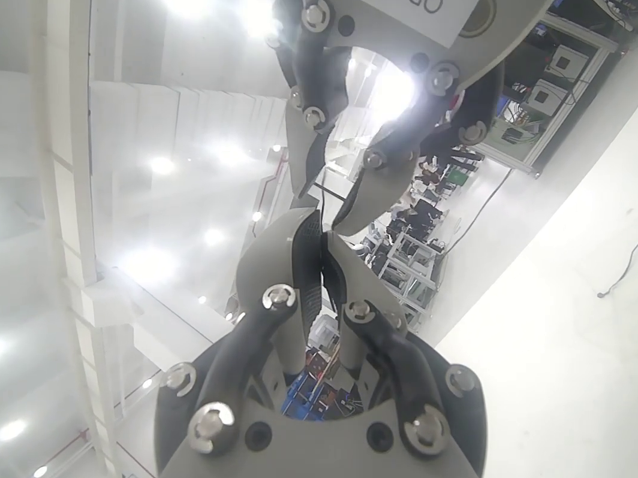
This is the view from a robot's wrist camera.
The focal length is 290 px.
The span of the small box @ (545, 96) from edge to edge is 27 centimetres.
The distance from the camera to the small box @ (545, 96) is 244 centimetres.
